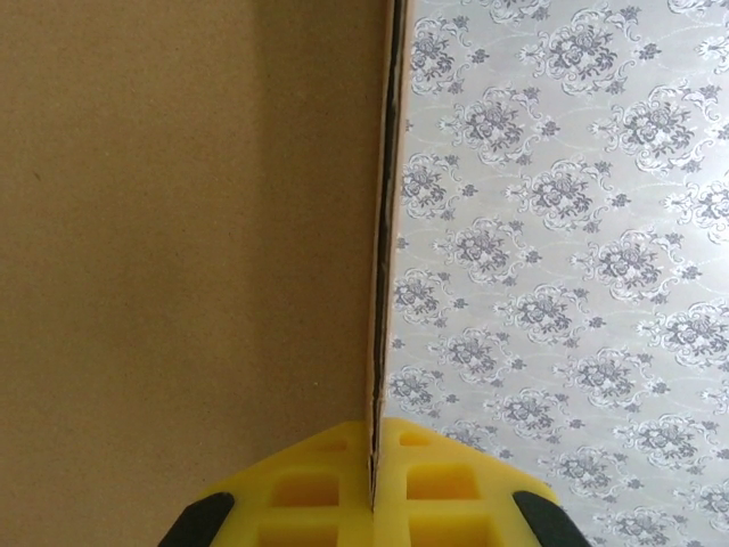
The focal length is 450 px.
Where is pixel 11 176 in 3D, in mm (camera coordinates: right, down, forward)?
(-96, -27, 119)

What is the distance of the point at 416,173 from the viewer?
0.433 m

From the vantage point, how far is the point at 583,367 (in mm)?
439

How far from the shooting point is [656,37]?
34.0 centimetres

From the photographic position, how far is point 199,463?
0.443 ft

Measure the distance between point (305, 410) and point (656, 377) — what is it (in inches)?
16.48

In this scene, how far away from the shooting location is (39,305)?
5.07 inches

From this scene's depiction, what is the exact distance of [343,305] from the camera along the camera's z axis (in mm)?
116

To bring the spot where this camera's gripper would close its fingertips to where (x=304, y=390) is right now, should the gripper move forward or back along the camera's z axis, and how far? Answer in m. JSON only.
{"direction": "forward", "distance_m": 0.031}

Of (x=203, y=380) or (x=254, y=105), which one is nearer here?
(x=254, y=105)

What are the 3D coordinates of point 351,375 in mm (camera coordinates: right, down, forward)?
(-4, 28, 121)

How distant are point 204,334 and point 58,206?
52 millimetres

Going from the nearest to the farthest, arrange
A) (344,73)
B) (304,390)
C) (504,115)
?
1. (344,73)
2. (304,390)
3. (504,115)

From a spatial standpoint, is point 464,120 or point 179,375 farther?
point 464,120

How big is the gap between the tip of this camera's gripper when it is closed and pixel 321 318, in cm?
3.7

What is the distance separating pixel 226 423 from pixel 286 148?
0.265 feet

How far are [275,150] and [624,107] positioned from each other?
1.181 ft

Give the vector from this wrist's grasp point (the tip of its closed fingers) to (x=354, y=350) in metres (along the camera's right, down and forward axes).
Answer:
(-0.004, -0.015, 0.026)

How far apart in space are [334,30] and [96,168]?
0.071 meters

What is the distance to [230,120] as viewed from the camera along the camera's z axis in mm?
107

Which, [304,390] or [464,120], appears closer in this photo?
[304,390]

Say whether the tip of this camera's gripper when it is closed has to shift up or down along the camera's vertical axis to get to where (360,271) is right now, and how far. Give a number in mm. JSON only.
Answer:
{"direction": "up", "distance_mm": 36}

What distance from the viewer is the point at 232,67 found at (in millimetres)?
104

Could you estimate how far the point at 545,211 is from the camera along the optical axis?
1.330 ft

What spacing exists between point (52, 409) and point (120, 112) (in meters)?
0.095

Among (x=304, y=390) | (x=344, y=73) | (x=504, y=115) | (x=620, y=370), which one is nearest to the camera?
(x=344, y=73)

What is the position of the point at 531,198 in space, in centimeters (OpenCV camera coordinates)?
(15.1, -6.9, 40.6)
